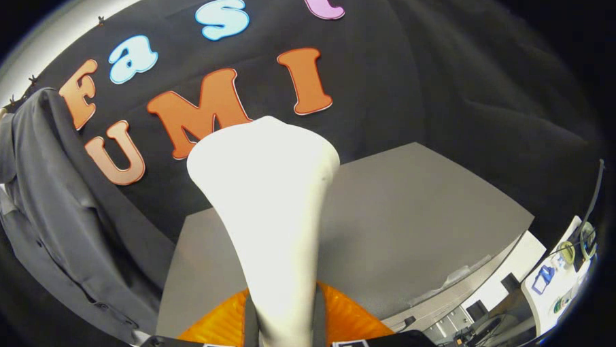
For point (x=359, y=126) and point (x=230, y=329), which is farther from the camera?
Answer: Point (x=359, y=126)
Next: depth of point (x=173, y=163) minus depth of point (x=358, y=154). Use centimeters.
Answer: -21.2 centimetres
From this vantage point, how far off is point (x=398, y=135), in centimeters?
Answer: 99.3 centimetres
